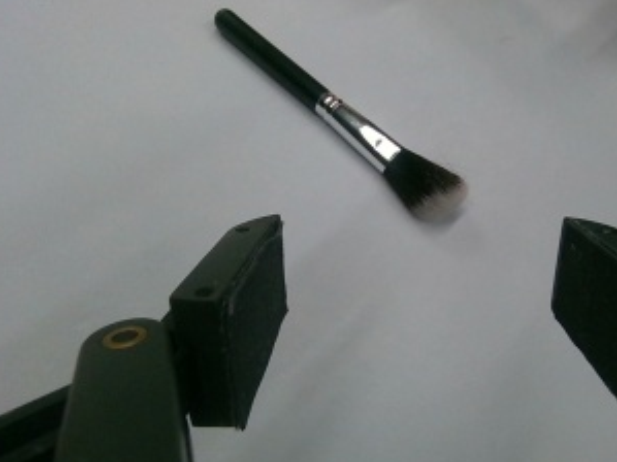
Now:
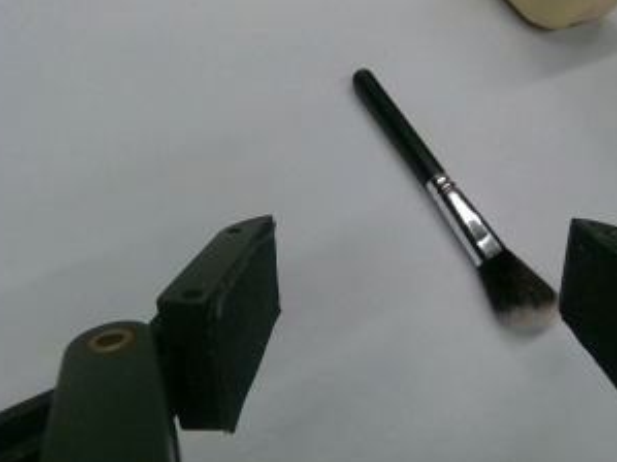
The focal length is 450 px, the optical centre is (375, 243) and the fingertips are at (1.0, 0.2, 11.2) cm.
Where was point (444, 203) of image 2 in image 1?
[337, 122]
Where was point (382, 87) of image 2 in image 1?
[246, 23]
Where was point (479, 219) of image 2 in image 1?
[372, 126]
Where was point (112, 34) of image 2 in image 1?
out of view
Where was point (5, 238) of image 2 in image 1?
out of view
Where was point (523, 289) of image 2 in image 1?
[427, 178]
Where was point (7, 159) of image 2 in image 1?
out of view
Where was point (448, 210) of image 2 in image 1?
[344, 129]
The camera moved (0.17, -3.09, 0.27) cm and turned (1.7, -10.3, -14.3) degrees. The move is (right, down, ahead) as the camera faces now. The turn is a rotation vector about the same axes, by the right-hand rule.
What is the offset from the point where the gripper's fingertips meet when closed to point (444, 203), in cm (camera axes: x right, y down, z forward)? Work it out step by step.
Match in image 1: (337, 122)
Lens distortion: small
With the camera's turn undone = (337, 122) rotated by (-1.7, 10.3, 14.3) degrees = (447, 140)
Disparity in y = 140 - 203 = -63 px
Pixels from centre = 140 - 243 = -103 px
Depth = (focal length × move down - pixels from centre × move ahead) / disparity = (450 × (-3.09) - (-103) × 0.27) / (-63) = (-1390.5 - (-27.81)) / (-63) = -1362.69 / (-63) = 21.6 cm
Right of the camera = (x - centre x) × depth / focal length = (444 - 375) × 21.6 / 450 = 3.3 cm
Down from the camera = (y - centre y) × depth / focal length = (203 - 243) × 21.6 / 450 = -1.9 cm
Offset = (right, down, depth) - fingertips = (3.3, -1.9, 21.6) - (1.0, 0.2, 11.2) = (2.3, -2.1, 10.4) cm
If I closed now, would that point be between the fingertips? no
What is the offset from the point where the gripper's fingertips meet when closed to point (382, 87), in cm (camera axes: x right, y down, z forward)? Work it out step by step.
Match in image 1: (246, 23)
Lens distortion: small
With the camera's turn undone = (246, 23) rotated by (-1.7, 10.3, 14.3) degrees = (384, 30)
Disparity in y = 30 - 87 = -57 px
Pixels from centre = 30 - 243 = -213 px
Depth = (focal length × move down - pixels from centre × move ahead) / disparity = (450 × (-3.09) - (-213) × 0.27) / (-57) = (-1390.5 - (-57.51)) / (-57) = -1332.99 / (-57) = 23.4 cm
Right of the camera = (x - centre x) × depth / focal length = (382 - 375) × 23.4 / 450 = 0.4 cm
Down from the camera = (y - centre y) × depth / focal length = (87 - 243) × 23.4 / 450 = -8.1 cm
Offset = (right, down, depth) - fingertips = (0.4, -8.1, 23.4) - (1.0, 0.2, 11.2) = (-0.6, -8.3, 12.2) cm
If I closed now, would that point be between the fingertips? no
